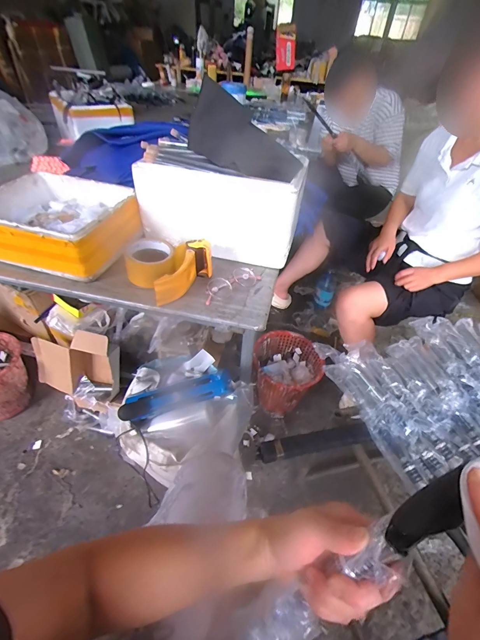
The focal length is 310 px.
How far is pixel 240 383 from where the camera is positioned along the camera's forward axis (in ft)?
3.076

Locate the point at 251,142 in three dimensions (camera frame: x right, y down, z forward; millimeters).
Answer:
(24, -367, 640)

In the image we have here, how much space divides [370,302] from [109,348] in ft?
2.986

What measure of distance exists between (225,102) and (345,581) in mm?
764

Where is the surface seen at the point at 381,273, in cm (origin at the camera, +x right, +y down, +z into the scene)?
(50.4, -16.4, 110.0)

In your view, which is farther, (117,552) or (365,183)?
(365,183)

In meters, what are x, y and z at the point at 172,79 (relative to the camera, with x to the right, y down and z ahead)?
(-0.505, -1.792, 2.297)

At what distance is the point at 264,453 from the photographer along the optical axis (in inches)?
26.33

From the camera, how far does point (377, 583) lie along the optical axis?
0.231 meters

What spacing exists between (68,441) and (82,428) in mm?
63

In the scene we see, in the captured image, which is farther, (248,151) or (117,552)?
(248,151)

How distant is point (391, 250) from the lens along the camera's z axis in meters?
1.076

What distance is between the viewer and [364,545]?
9.36 inches

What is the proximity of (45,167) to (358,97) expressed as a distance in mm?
1472

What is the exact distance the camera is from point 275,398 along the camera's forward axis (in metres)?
1.224

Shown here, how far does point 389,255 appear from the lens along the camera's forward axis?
3.556 ft

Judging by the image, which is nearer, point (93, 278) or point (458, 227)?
point (93, 278)

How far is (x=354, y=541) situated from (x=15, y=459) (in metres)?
1.280

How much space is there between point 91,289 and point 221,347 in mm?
870

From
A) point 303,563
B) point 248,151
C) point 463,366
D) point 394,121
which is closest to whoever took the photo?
point 303,563

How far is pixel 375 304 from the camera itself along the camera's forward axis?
1006 mm

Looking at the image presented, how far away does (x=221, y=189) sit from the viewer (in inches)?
25.07

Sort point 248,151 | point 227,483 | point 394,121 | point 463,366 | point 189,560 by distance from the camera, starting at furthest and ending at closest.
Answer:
point 394,121 > point 463,366 > point 248,151 > point 227,483 > point 189,560
